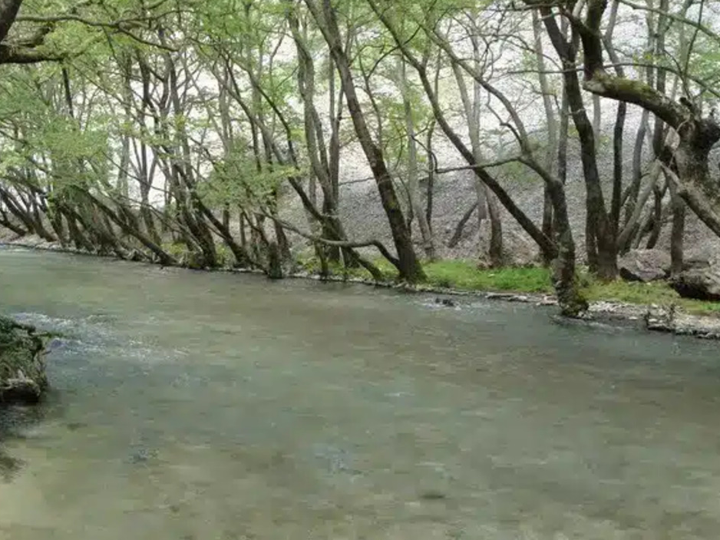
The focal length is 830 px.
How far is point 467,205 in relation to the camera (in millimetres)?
41549

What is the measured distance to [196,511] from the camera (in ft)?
21.4

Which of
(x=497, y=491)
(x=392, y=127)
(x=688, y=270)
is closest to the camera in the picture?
(x=497, y=491)

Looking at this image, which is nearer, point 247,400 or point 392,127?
point 247,400

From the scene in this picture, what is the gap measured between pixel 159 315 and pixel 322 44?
59.2 ft

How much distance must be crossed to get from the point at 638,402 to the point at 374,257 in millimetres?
22330

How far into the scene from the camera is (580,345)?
1539cm

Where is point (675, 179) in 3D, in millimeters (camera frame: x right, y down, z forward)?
(5611, -1626, 15751)

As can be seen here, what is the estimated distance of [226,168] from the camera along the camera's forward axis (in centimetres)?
2500

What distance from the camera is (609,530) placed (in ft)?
21.9

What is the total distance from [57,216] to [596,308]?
1271 inches

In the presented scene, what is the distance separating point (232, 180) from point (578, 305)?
422 inches

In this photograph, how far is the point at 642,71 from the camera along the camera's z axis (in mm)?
29020

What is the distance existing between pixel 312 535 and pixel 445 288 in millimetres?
18291

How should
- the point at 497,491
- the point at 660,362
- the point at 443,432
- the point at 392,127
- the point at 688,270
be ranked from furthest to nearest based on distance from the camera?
1. the point at 392,127
2. the point at 688,270
3. the point at 660,362
4. the point at 443,432
5. the point at 497,491

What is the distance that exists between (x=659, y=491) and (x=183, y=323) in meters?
11.3

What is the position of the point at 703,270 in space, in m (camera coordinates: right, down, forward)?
(9.21, 0.00, 23.85)

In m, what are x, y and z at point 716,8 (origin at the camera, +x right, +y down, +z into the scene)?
(13.54, -10.05, 33.88)

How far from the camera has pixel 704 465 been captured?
8.55 m

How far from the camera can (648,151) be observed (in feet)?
120

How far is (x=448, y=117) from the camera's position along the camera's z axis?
46694mm

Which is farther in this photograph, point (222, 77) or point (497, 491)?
point (222, 77)

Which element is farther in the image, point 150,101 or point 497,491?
point 150,101
